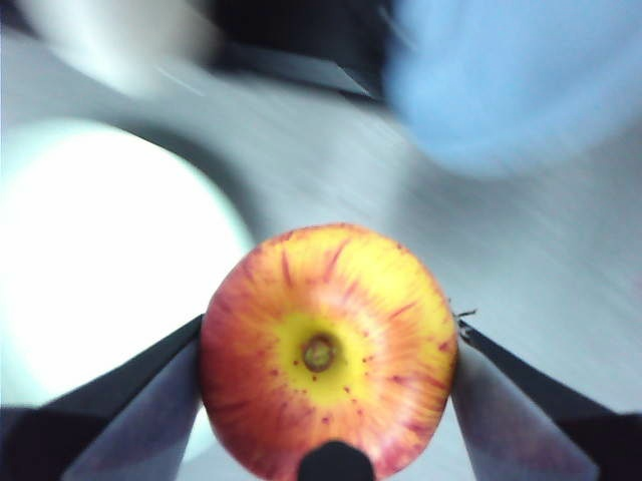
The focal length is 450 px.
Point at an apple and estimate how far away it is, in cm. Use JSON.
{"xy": [328, 331], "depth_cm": 11.0}
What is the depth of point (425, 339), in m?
0.110
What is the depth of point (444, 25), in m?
0.226
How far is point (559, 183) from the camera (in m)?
0.242
